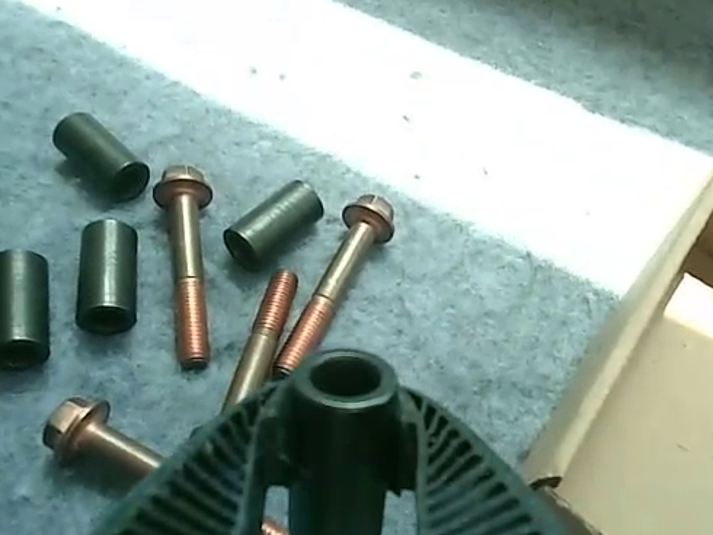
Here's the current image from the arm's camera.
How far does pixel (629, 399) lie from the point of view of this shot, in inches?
8.6
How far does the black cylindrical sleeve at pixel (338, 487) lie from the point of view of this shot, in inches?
4.4
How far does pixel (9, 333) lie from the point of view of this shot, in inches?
7.6
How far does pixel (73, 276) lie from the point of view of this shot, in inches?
8.8
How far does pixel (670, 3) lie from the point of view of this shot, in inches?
14.7
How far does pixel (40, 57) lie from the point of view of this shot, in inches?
11.2
